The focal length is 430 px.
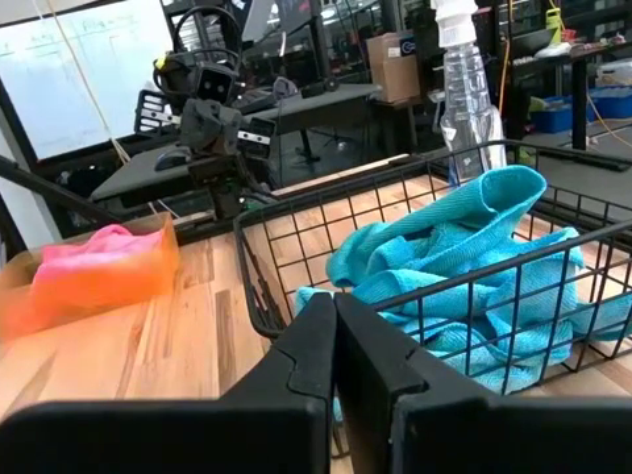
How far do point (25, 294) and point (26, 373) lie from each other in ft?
0.373

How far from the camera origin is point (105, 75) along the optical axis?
327.8 centimetres

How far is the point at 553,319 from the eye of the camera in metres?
0.272

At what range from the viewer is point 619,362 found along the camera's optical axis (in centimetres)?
31.1

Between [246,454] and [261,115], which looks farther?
[261,115]

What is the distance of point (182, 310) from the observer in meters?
0.525

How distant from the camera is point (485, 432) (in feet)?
0.125

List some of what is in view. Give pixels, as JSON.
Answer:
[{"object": "wire basket", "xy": [486, 285]}]

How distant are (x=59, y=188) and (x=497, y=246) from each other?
27.13 inches

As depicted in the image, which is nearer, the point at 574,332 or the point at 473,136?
the point at 574,332

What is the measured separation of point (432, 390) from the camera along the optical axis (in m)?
0.061

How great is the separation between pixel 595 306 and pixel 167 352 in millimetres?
382

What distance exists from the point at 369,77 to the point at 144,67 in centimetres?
182.8

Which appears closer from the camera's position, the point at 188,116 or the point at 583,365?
the point at 583,365

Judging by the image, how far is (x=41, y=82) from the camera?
316.1 cm

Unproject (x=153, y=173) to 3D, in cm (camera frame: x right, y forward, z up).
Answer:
(-44.4, 114.4, 17.4)

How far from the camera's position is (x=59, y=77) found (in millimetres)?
3186

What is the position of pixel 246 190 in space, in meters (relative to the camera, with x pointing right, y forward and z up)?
(-0.129, 0.791, 0.087)
